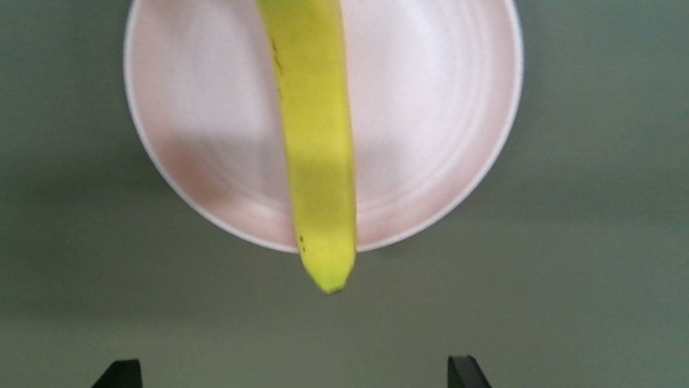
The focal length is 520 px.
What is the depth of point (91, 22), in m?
0.264
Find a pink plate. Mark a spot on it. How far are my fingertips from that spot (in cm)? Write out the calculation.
Where the fingertips would meet: at (295, 367), depth: about 16.4 cm
Pink plate: at (431, 23), depth: about 25.6 cm
Ahead = object depth - fingertip depth = 25.6 - 16.4 = 9.2 cm
Right of the fingertips: about 6.1 cm
Down from the fingertips: about -13.7 cm
Straight-line distance = sqrt(ahead^2 + right^2 + down^2) = sqrt(9.2^2 + 6.1^2 + (-13.7)^2) = 17.6 cm
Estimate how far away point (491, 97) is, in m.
0.265
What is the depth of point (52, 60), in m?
0.273
